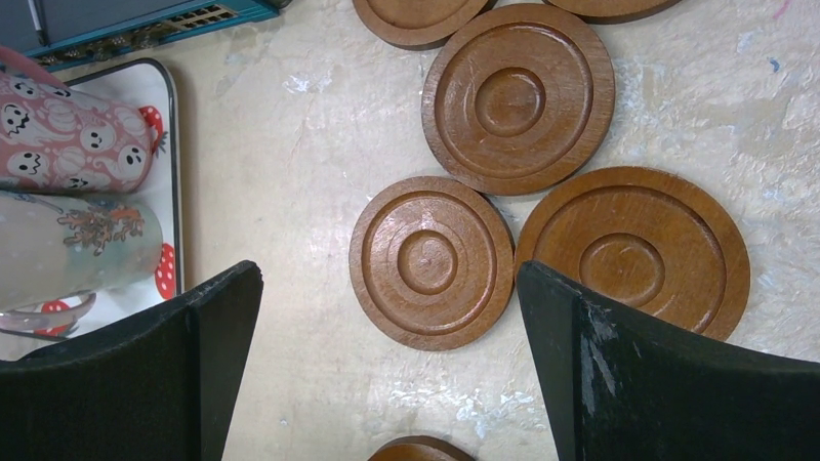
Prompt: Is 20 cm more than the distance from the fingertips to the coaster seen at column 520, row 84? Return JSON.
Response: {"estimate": true}

